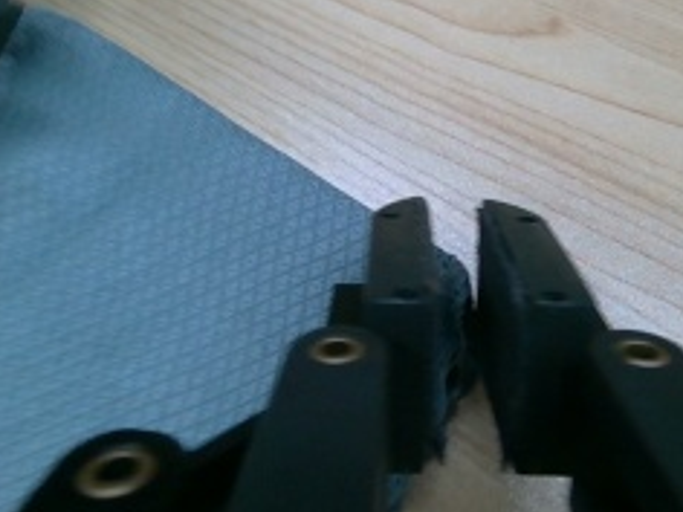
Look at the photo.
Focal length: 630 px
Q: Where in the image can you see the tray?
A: I can't see the tray here.
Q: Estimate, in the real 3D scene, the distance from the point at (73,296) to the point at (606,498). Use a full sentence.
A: The 3D distance between the point at (73,296) and the point at (606,498) comes to 9.0 centimetres.
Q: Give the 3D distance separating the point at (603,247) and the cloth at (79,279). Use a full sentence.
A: distance from the point at (603,247) to the cloth at (79,279) is roughly 9.5 centimetres
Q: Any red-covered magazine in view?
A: no
